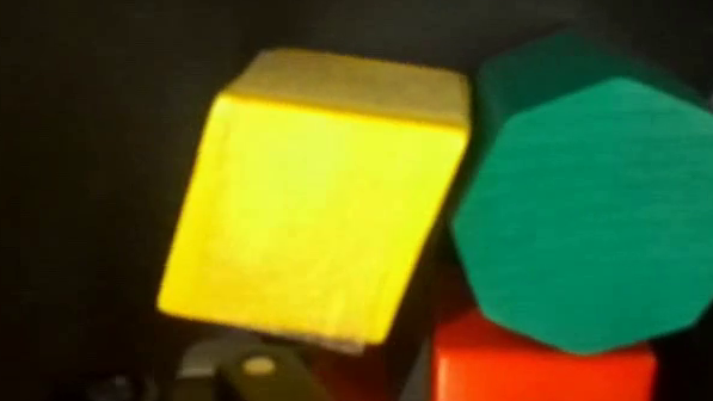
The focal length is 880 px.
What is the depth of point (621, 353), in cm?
13.3
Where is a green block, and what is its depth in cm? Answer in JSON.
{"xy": [604, 217], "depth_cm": 11.9}
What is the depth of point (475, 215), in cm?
12.1
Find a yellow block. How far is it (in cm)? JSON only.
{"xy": [333, 142], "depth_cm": 11.7}
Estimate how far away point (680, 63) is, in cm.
14.5
